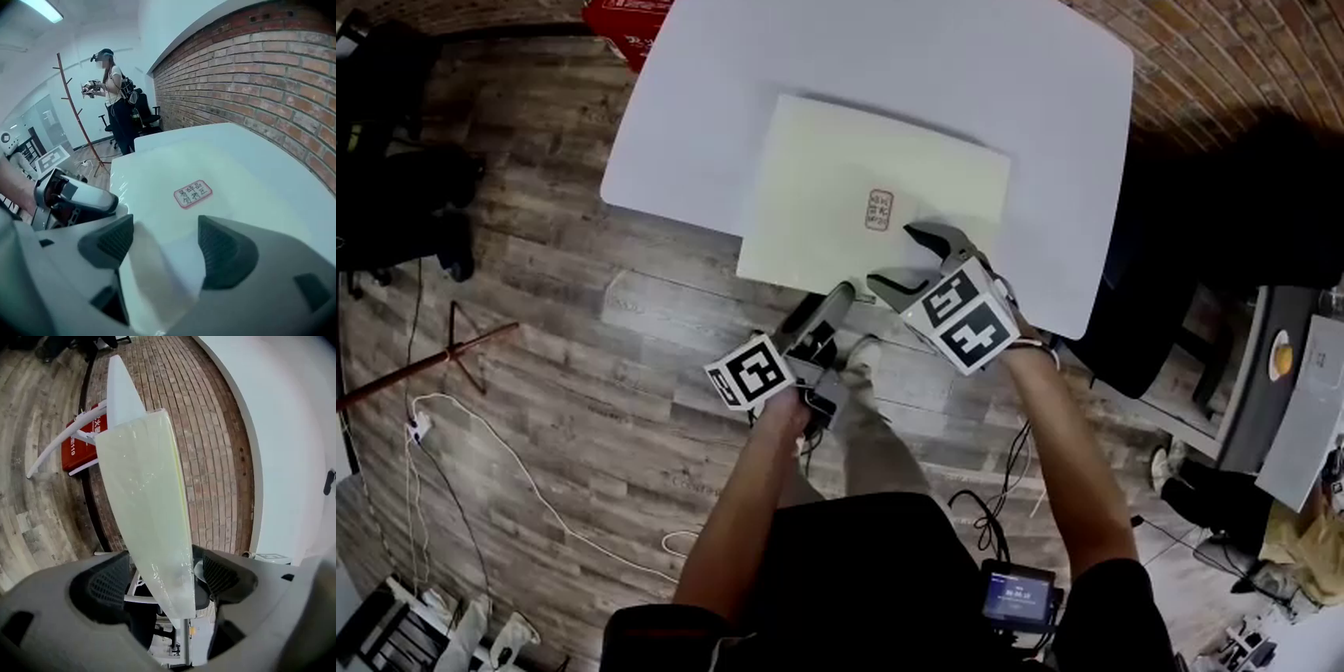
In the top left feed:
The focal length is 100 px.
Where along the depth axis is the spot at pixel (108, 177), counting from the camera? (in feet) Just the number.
4.3
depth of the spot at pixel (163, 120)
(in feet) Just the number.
6.9
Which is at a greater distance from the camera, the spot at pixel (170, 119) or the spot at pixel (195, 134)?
spot at pixel (170, 119)
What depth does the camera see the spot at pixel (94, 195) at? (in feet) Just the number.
0.3
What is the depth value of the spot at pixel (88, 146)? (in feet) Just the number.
7.5
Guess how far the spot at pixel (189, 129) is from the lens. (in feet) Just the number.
1.6
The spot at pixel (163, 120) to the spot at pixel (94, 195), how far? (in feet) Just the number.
7.5
